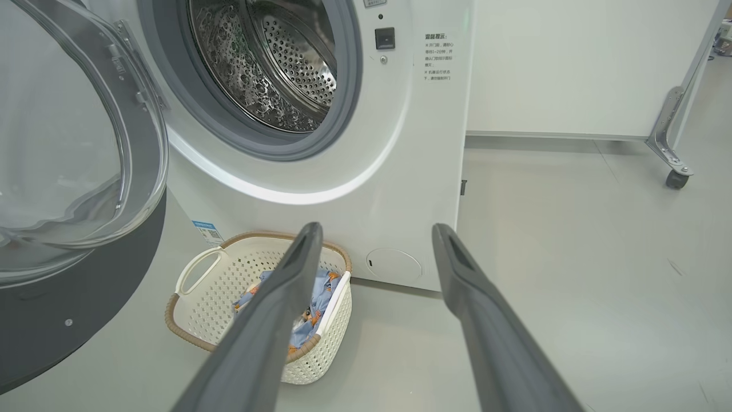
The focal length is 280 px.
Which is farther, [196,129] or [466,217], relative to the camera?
[466,217]

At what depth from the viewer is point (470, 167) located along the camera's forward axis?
88.8cm

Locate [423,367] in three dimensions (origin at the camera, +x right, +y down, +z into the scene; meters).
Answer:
(0.095, 0.260, 0.443)

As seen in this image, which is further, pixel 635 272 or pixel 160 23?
pixel 635 272

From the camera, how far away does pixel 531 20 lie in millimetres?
698

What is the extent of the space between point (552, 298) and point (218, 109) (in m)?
0.660

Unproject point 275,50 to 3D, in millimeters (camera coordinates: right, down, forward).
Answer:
(-196, -341, 635)

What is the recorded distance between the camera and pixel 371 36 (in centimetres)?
29.7

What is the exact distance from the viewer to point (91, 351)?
535 mm

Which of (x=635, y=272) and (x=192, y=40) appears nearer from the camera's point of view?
(x=192, y=40)

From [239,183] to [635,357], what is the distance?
689mm

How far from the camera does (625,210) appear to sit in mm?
658

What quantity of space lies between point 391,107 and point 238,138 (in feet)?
0.821

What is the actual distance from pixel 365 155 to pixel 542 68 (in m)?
0.675

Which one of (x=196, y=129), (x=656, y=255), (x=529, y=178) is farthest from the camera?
(x=529, y=178)

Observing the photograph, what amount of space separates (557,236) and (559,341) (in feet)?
0.850

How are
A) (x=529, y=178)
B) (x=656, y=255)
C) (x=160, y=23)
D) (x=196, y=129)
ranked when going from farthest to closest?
1. (x=529, y=178)
2. (x=656, y=255)
3. (x=196, y=129)
4. (x=160, y=23)

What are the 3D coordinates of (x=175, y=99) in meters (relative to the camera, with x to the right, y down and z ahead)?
(-0.283, -0.156, 0.425)

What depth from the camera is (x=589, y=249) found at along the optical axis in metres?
0.583

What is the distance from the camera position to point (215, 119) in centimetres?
43.0

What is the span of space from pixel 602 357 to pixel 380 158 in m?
0.456

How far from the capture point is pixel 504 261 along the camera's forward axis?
1.925 feet

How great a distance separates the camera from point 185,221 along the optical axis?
2.770ft
